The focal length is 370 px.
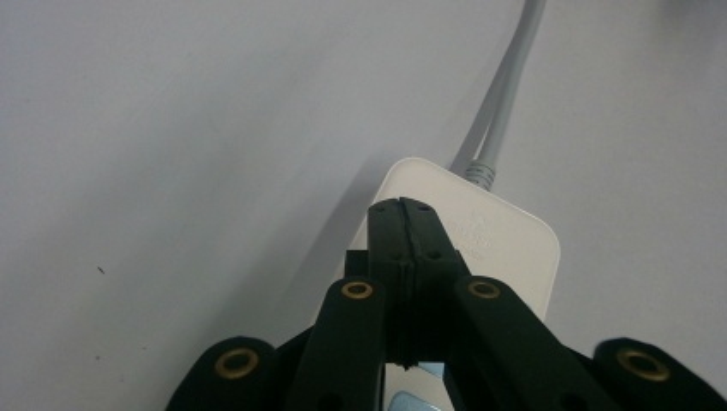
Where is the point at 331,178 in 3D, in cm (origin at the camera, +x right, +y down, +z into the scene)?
(-1.4, -1.2, 16.5)

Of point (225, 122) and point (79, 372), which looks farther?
point (225, 122)

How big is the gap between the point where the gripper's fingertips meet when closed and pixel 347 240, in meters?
0.05

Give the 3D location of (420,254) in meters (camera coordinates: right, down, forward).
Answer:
(0.012, 0.011, 0.081)

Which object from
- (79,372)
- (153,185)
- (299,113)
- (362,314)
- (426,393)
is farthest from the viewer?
(299,113)

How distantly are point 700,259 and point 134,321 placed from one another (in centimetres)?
25.5

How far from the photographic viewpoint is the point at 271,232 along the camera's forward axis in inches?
6.03

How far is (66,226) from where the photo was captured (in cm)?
14.1

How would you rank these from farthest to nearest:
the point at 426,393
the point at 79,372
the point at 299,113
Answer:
the point at 299,113 > the point at 79,372 > the point at 426,393

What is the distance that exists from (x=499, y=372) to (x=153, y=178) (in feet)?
0.49

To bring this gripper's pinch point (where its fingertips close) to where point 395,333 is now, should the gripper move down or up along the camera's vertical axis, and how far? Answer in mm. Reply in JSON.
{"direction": "down", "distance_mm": 19}

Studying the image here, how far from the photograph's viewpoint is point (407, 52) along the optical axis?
0.641 ft

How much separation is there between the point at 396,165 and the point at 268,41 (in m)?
0.10

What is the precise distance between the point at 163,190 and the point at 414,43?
14.3 cm

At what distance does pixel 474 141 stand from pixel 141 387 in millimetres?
172

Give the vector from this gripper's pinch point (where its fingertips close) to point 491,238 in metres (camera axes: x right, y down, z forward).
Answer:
(0.037, 0.005, 0.022)

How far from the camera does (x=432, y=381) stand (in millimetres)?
95

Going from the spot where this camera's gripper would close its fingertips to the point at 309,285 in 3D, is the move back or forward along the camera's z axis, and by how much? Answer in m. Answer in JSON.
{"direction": "forward", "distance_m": 0.035}

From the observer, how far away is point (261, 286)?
14.6 cm

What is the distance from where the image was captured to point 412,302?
0.257 ft

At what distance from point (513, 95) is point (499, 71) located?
16 millimetres

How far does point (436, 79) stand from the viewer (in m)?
0.19

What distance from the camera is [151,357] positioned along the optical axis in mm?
132

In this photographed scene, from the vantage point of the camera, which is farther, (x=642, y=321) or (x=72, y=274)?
(x=642, y=321)

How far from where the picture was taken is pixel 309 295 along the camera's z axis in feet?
0.48

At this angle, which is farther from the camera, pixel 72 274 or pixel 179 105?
pixel 179 105

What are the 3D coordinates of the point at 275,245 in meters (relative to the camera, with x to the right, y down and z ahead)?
(-0.036, 0.016, 0.152)
